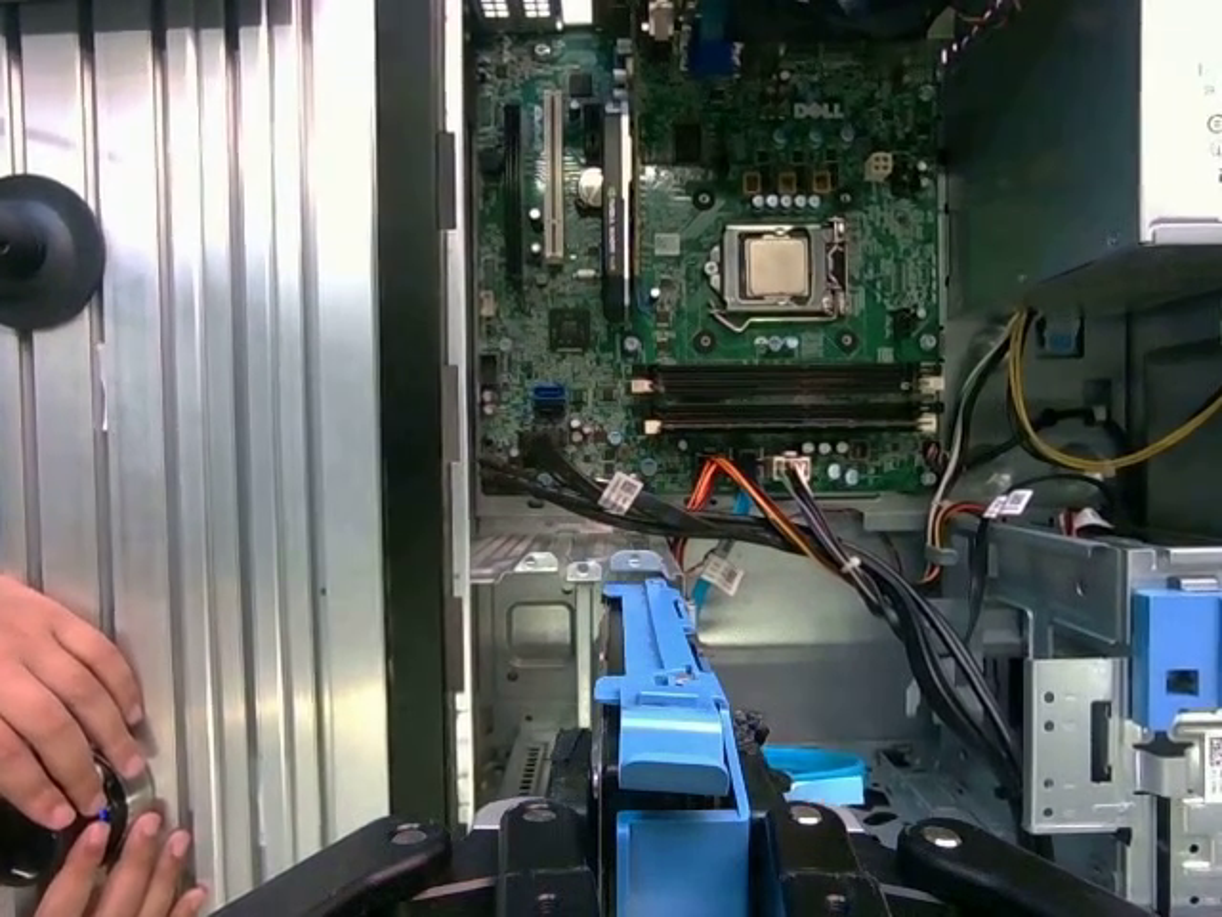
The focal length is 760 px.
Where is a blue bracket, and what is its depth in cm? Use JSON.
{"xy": [1177, 625], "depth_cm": 24.7}
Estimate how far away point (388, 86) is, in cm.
24.0
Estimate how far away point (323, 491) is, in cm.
41.4
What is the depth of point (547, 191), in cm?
38.8
